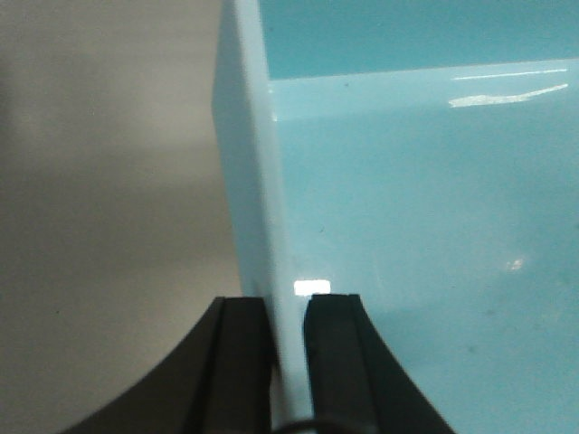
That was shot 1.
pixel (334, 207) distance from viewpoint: 0.18 m
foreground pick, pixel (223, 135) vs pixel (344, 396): Pixel (344, 396)
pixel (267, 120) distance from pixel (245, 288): 0.07 m
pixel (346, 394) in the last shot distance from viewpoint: 0.07 m
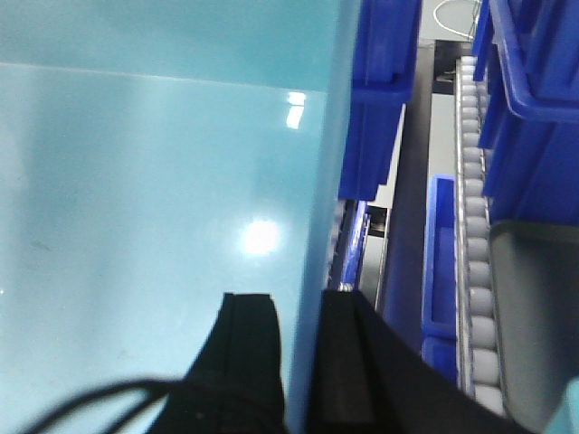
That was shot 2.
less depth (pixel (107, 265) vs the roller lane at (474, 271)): Pixel (107, 265)
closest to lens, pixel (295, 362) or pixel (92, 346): Pixel (295, 362)
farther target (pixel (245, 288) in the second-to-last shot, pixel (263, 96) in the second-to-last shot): Pixel (245, 288) in the second-to-last shot
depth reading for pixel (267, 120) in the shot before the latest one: 0.09 m
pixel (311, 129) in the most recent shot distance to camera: 0.24 m
